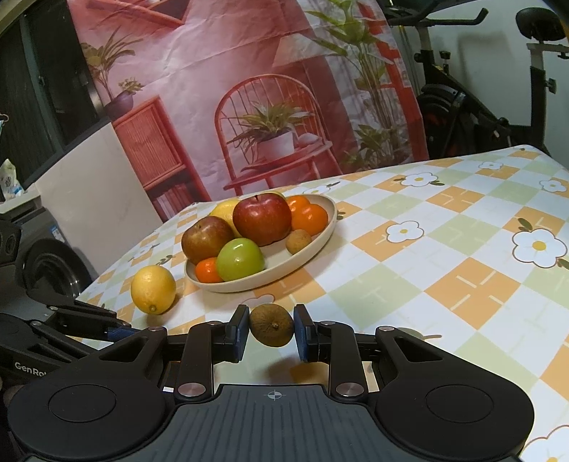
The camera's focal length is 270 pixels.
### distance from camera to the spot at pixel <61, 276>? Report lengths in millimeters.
993 mm or so.

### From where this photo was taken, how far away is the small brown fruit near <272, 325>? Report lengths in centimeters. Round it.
13 cm.

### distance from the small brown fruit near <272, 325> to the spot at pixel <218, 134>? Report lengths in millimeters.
I'd say 921 mm.

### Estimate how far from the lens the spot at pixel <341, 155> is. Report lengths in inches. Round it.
Roughly 42 in.

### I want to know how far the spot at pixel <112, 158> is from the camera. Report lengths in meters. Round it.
I'd say 1.09 m.

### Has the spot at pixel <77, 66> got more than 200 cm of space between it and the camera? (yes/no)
No

